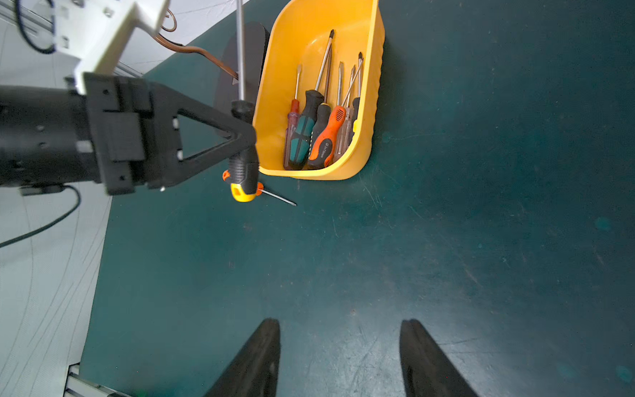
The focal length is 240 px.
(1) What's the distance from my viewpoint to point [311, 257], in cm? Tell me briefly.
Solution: 32.4 cm.
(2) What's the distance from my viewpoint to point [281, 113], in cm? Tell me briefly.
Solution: 37.6 cm.
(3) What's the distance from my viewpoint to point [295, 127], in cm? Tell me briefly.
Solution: 35.6 cm.
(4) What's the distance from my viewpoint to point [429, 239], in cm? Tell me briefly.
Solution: 25.7 cm.
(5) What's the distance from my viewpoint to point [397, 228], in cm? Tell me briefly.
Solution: 27.6 cm.
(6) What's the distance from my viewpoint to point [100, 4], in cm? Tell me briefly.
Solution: 16.1 cm.
